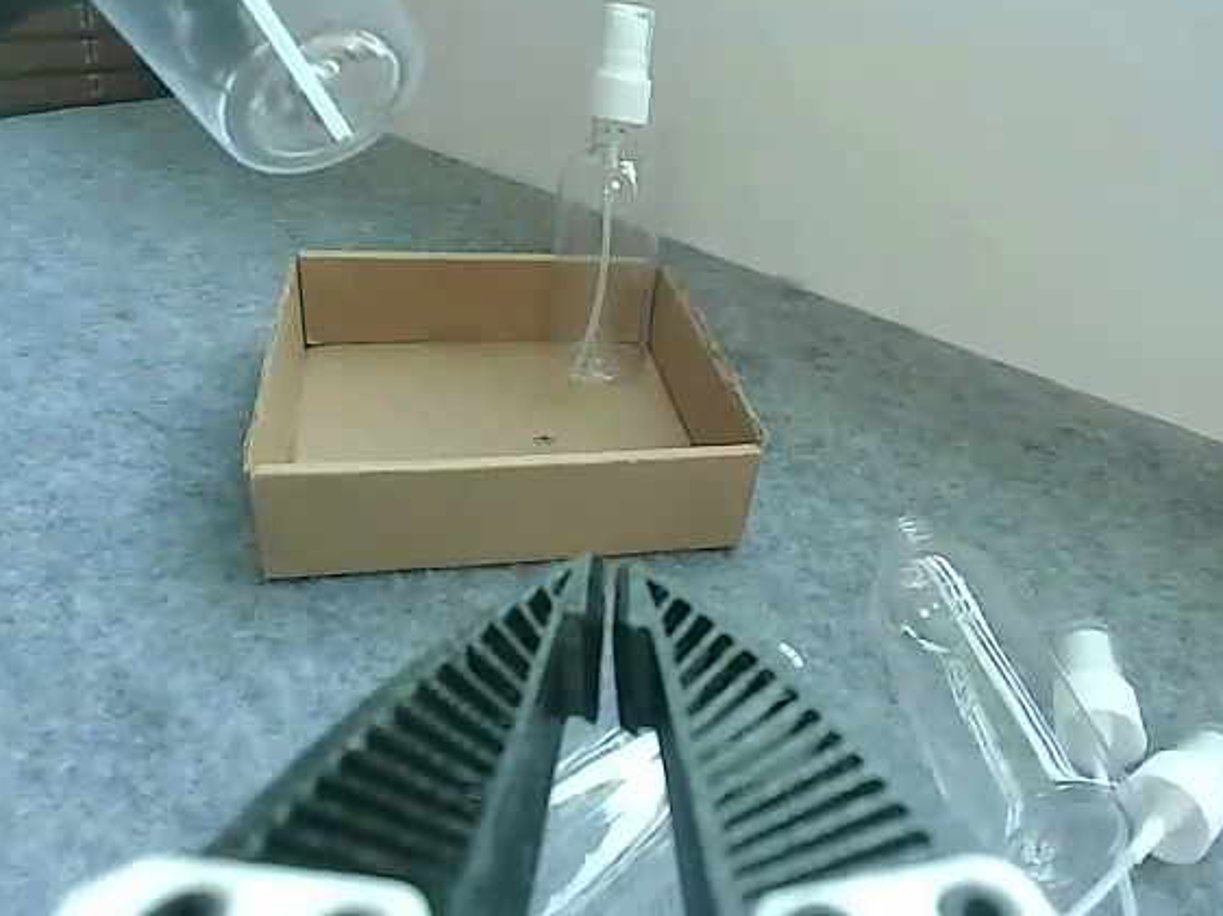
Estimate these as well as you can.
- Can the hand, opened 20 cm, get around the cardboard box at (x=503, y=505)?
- Yep.
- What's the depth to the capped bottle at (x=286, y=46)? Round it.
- 15 cm.
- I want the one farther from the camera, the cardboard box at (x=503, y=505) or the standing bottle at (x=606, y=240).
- The standing bottle.
